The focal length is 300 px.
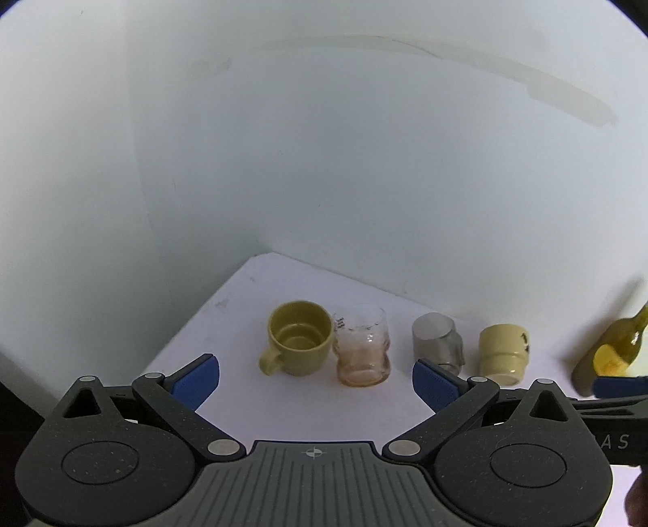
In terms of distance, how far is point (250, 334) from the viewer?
0.480 meters

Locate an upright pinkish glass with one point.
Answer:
[363,345]

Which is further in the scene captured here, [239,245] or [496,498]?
[239,245]

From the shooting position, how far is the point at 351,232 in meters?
0.521

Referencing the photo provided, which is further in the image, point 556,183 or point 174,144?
point 174,144

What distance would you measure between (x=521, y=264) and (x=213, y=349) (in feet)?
1.655

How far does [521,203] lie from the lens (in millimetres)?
342

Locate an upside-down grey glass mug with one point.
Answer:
(438, 343)

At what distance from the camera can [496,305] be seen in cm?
46.6

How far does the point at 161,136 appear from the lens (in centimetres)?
55.4

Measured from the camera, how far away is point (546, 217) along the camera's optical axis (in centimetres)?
32.9

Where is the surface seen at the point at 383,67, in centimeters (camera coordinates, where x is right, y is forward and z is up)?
(9.3, 31.8, 29.3)

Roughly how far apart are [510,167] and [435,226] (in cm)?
15.4

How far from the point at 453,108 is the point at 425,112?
3.9 centimetres

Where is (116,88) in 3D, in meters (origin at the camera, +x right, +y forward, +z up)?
(-0.426, 0.446, 0.432)

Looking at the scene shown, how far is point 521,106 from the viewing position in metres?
0.263

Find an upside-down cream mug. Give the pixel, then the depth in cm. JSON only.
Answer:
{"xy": [504, 353], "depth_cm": 36.2}

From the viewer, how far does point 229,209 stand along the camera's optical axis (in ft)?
2.005

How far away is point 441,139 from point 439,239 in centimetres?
16.0

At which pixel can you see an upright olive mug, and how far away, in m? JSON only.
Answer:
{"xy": [298, 339], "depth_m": 0.459}

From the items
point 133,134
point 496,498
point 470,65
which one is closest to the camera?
point 496,498
